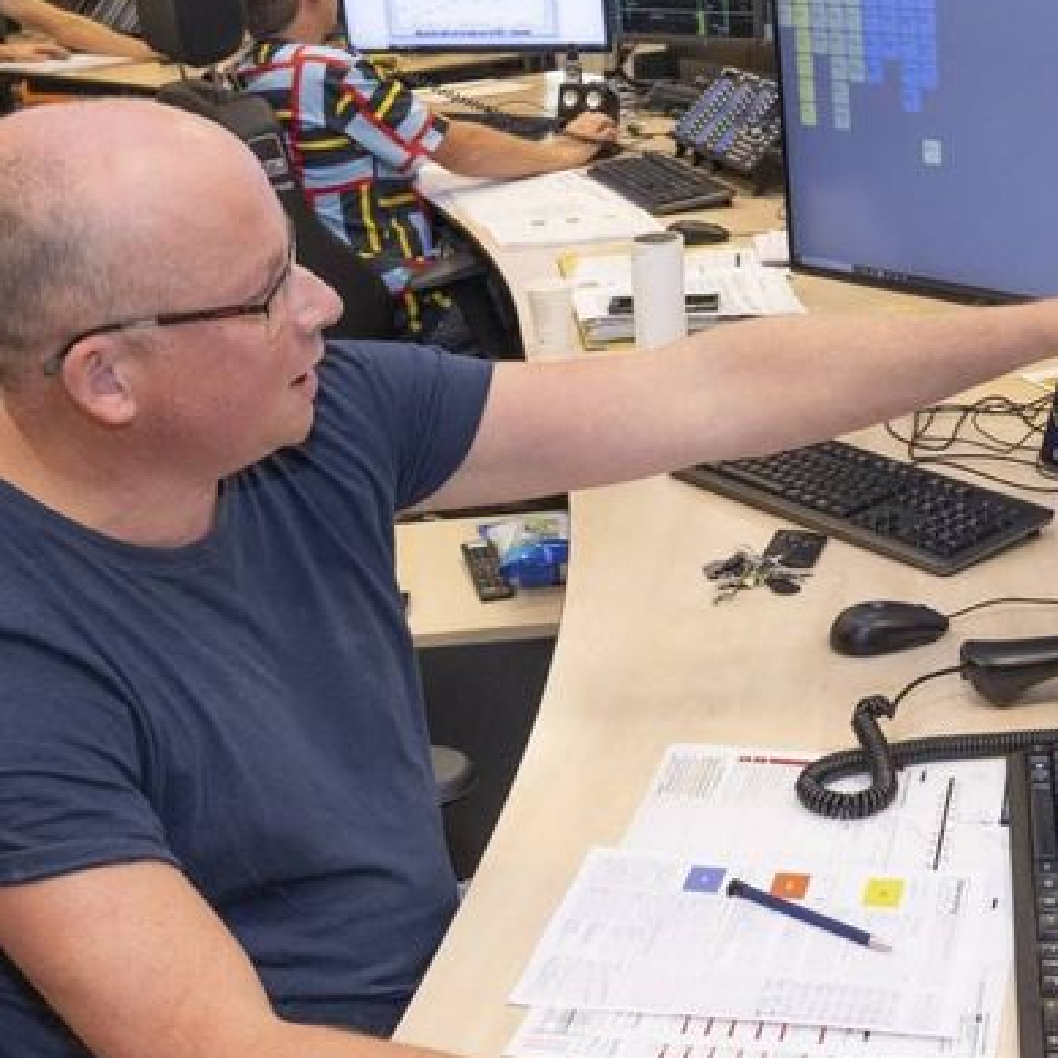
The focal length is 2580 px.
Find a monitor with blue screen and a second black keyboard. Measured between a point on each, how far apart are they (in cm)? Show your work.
Monitor with blue screen: at (1018, 110), depth ≈ 257.7 cm
Second black keyboard: at (879, 504), depth ≈ 236.6 cm
Gap across the image ≈ 43.1 cm
Depth gap = 257.7 - 236.6 = 21.1 cm
Distance = sqrt(gap across the image^2 + depth gap^2) = sqrt(43.1^2 + 21.1^2) = 48.0 cm
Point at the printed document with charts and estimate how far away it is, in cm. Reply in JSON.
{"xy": [776, 966], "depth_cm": 164.0}
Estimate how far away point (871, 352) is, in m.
2.12
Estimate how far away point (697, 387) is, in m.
2.12
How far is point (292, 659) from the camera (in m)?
1.84
